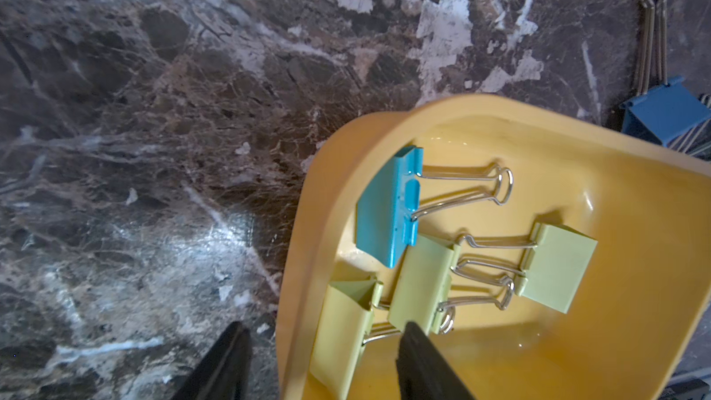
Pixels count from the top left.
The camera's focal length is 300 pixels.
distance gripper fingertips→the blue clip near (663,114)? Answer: 26.3 cm
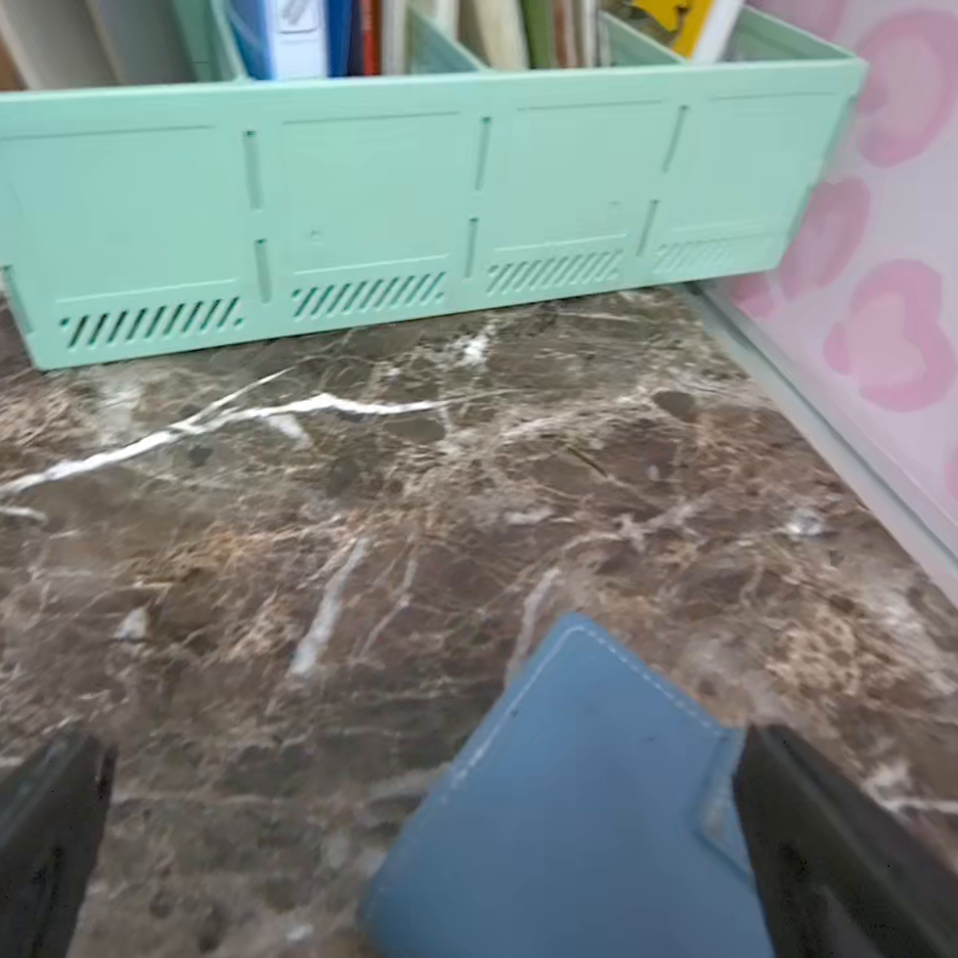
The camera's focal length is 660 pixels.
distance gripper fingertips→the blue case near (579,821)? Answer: 5.1 cm
